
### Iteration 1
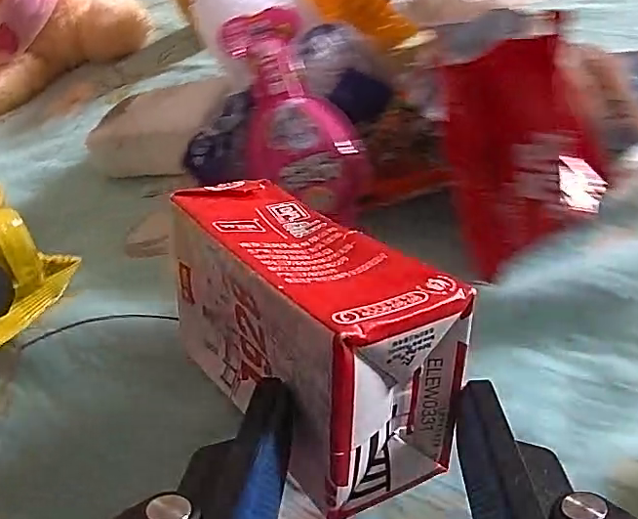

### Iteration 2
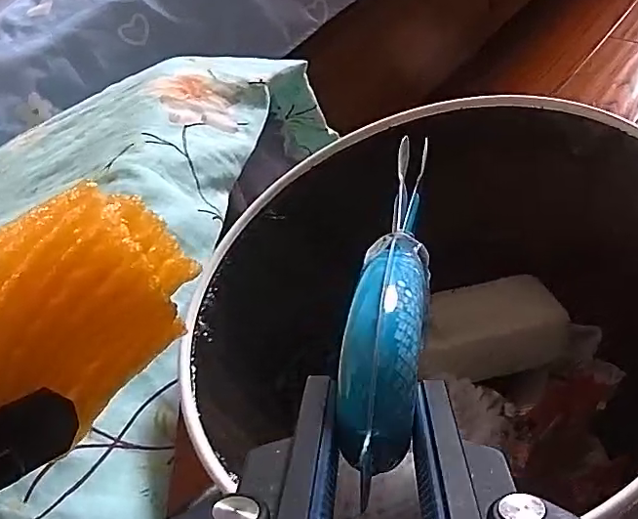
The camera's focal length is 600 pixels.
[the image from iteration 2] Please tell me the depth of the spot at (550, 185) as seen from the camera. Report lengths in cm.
From where the picture was taken, the spot at (550, 185) is about 25.7 cm away.
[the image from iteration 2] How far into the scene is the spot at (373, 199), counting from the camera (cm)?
The distance between the lens and the spot at (373, 199) is 28.2 cm.
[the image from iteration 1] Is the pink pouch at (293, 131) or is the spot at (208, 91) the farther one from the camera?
Looking at the pink pouch at (293, 131) and the spot at (208, 91), the one further back is the spot at (208, 91).
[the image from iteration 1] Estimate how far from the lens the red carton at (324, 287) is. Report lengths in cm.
The distance between the lens and the red carton at (324, 287) is 11.2 cm.
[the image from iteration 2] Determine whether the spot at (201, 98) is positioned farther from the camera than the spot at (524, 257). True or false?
true
